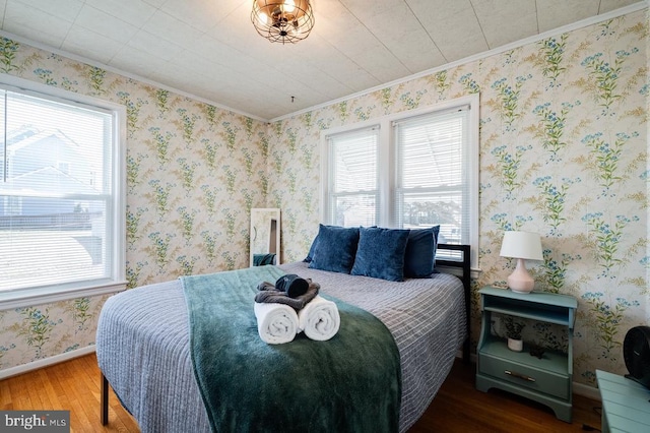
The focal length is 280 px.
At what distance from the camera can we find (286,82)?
2904mm

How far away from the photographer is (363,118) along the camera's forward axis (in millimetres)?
3148

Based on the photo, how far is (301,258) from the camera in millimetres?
3672

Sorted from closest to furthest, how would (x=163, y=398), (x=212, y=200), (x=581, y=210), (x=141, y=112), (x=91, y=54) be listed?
(x=163, y=398), (x=581, y=210), (x=91, y=54), (x=141, y=112), (x=212, y=200)

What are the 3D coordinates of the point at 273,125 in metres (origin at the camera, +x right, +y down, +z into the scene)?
(-0.73, -1.29, 4.02)

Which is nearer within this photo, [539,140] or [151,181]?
[539,140]

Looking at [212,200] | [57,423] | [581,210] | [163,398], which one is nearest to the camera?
[163,398]

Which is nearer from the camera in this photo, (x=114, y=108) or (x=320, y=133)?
(x=114, y=108)

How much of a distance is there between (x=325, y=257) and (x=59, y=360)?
2.40 meters

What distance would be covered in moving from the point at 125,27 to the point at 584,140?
3.40 metres

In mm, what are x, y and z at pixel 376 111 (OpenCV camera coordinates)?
(551, -1129, 3039)

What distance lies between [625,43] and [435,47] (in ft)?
3.94

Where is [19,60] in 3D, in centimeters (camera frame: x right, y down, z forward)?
(-239, -122, 222)

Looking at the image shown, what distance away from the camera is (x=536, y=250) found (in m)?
1.96

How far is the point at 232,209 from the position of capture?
368 centimetres

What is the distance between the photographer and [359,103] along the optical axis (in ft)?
10.4

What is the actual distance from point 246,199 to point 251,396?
3.25 m

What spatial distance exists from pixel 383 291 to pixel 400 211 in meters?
1.26

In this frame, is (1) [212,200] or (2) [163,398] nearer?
(2) [163,398]

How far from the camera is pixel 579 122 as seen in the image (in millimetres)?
2029

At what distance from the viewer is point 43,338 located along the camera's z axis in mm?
2334

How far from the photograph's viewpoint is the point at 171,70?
2.67 m

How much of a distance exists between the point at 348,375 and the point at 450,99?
252cm
